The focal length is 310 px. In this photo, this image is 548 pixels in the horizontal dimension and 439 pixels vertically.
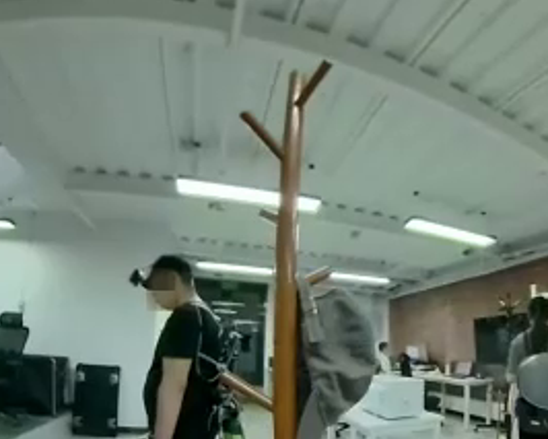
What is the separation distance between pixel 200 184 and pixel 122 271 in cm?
231.0

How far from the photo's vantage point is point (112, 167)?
3262 mm

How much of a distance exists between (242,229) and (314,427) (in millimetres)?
4180

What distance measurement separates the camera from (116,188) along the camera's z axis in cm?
332.8

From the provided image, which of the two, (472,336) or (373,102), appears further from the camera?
(472,336)

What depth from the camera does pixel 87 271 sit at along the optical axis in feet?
13.38

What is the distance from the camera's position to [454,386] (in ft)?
12.17

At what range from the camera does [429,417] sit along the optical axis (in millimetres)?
1517

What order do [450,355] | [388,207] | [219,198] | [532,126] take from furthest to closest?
[450,355], [388,207], [219,198], [532,126]

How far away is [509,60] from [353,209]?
2342 mm

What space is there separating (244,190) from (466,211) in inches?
98.60

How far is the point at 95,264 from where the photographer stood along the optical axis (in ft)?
13.54

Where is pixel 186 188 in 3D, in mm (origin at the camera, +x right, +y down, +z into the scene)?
(-704, -259, 2646)

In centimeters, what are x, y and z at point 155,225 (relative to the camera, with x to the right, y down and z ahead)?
(-162.8, 4.3, 443.0)

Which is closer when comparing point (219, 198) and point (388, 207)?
point (219, 198)

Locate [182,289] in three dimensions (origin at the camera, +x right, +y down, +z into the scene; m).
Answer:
(-0.436, 0.311, 1.463)

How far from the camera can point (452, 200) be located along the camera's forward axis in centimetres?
309.8

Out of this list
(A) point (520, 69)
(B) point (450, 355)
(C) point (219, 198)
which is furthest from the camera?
(B) point (450, 355)

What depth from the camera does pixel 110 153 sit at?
118.64 inches

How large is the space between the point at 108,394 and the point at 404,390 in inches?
146.52

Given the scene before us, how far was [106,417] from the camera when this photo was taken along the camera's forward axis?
3393 millimetres

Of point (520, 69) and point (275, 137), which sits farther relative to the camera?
point (275, 137)

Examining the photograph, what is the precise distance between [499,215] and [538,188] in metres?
0.74
